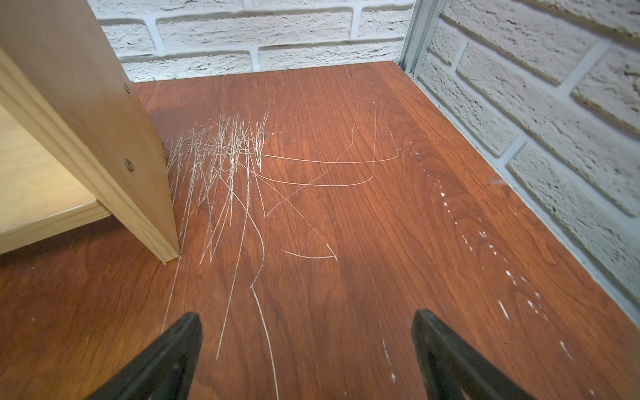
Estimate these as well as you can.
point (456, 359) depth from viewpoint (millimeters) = 69
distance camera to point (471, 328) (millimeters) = 151
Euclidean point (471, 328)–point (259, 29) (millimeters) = 429
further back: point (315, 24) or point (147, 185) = point (315, 24)
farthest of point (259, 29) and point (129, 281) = point (259, 29)
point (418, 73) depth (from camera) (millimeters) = 424
